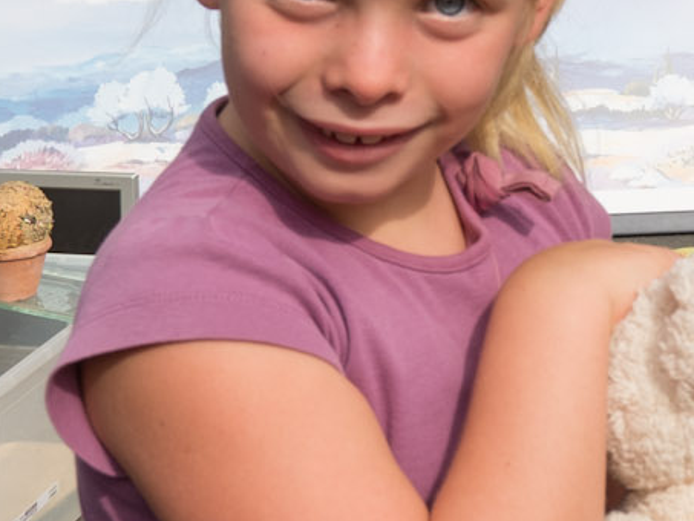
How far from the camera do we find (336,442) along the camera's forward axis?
1014mm

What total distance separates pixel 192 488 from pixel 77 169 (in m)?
3.09

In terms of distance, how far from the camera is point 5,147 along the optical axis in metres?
4.14

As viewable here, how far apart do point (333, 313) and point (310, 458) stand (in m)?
0.13

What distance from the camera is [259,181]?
1.15 metres

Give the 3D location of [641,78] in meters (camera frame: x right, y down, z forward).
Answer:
(0.60, -0.37, 3.91)

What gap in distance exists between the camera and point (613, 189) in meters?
3.83

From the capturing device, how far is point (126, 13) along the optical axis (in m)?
4.27

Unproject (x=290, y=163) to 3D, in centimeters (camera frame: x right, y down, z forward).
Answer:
(-3, -6, 113)

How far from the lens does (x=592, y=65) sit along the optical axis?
12.9ft

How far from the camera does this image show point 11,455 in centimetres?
352

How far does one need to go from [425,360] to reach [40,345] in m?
2.61

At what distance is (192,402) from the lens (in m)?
1.03

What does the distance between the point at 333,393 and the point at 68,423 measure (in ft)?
0.53

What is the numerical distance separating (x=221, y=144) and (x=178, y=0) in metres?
3.01

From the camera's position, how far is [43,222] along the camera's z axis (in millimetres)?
3613

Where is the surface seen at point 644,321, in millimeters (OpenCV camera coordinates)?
(160, 33, 1037)

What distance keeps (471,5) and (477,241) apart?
17 centimetres
